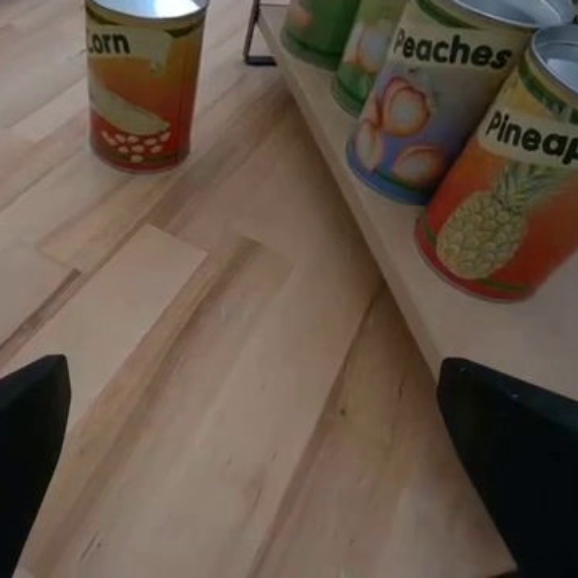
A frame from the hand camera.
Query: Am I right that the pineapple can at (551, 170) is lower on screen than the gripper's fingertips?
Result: no
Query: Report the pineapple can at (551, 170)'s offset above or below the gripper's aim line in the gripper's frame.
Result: up by 3.2 cm
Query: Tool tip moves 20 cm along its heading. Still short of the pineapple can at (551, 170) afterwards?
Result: no
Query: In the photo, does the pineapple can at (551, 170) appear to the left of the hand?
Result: no
